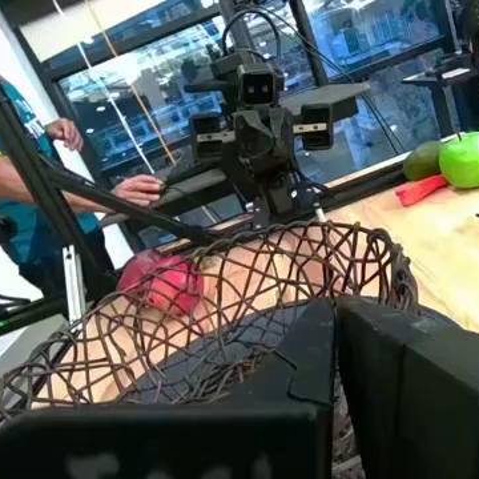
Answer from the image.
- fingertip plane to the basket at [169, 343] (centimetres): 32.5
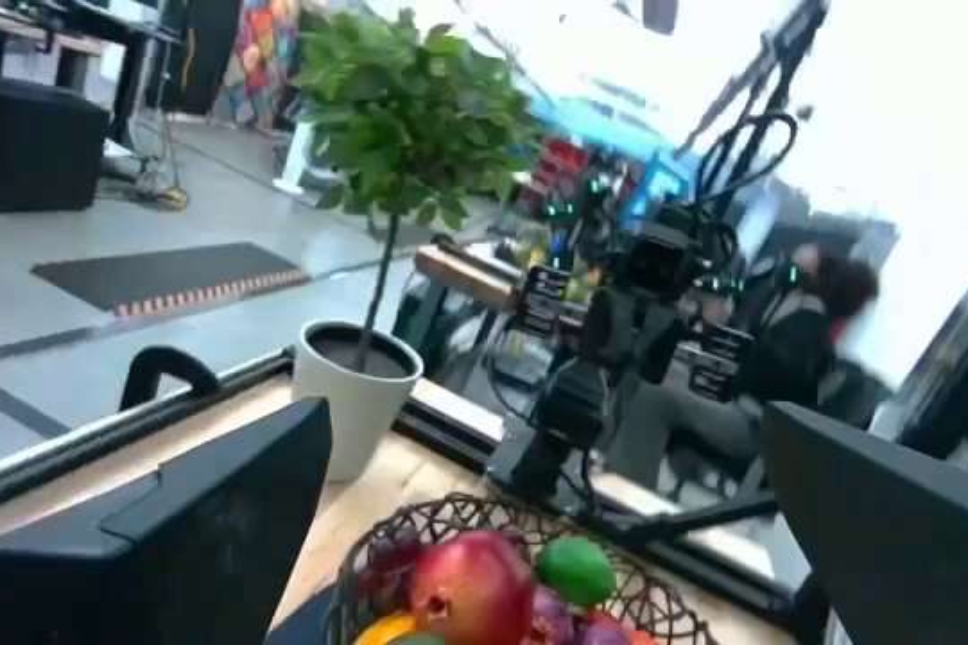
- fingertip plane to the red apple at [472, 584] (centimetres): 18.6
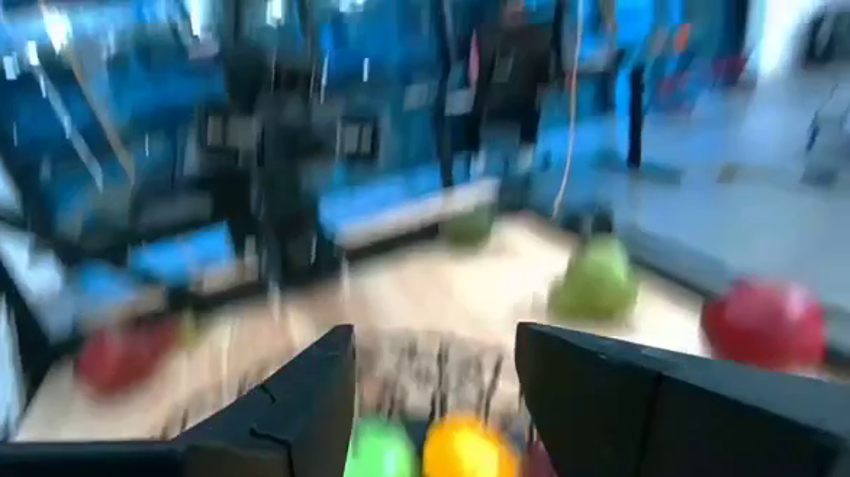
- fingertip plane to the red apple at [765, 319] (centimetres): 22.1
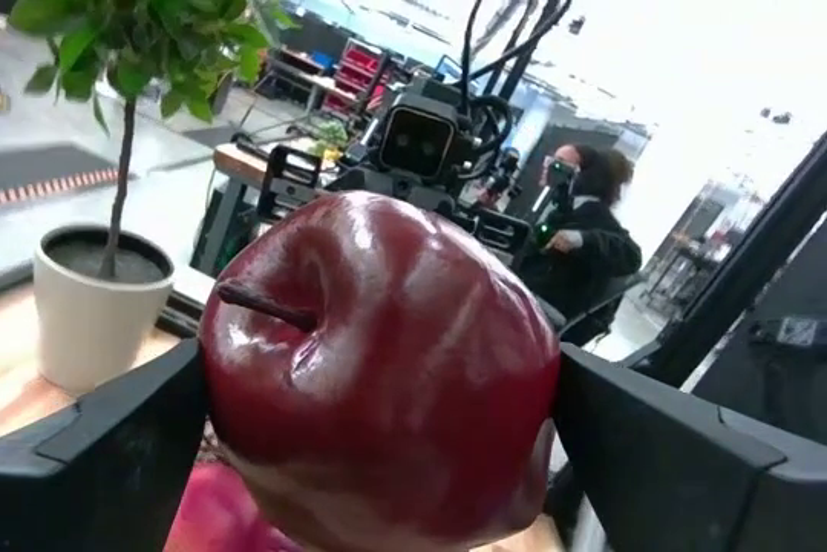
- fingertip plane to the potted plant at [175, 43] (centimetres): 29.1
